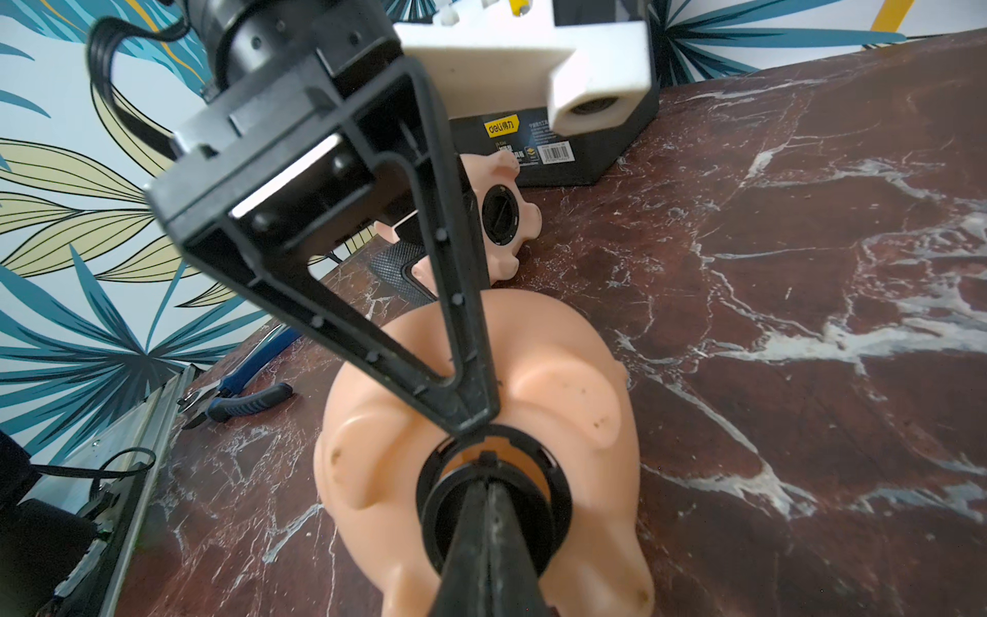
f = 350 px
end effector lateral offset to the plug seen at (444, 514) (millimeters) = 10 left
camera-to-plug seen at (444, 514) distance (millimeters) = 83
